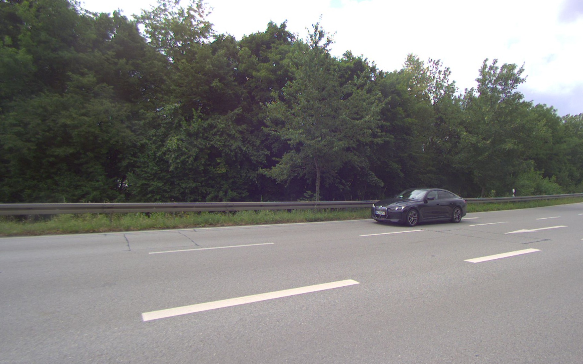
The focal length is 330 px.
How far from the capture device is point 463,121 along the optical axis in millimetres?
32476

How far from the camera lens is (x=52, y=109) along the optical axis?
18242 mm

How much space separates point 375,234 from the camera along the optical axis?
9575mm

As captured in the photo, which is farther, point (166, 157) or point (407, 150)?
point (407, 150)

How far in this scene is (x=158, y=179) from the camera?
64.9 ft

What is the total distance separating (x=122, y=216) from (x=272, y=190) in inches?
479

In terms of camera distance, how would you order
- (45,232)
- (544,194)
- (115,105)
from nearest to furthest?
(45,232)
(115,105)
(544,194)

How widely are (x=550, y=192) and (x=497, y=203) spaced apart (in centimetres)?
1179

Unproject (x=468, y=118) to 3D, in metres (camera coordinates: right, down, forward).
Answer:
(17.34, -5.94, 31.33)

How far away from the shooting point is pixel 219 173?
21.7 metres

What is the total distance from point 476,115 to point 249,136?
18.9 m

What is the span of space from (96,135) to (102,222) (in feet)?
33.9

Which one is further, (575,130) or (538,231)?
(575,130)

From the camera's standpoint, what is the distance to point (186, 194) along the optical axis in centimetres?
2047

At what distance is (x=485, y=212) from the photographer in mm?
17008

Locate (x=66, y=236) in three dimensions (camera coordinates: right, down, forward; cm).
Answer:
(-588, 137, 877)

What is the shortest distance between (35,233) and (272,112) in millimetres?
10925

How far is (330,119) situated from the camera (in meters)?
17.1

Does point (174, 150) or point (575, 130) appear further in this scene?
point (575, 130)

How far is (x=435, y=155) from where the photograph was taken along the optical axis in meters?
31.6

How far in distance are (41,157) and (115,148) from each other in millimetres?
5760

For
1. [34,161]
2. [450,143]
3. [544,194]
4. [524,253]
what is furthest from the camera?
[450,143]

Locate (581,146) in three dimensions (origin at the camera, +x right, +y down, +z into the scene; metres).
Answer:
(43.29, -5.08, 47.01)
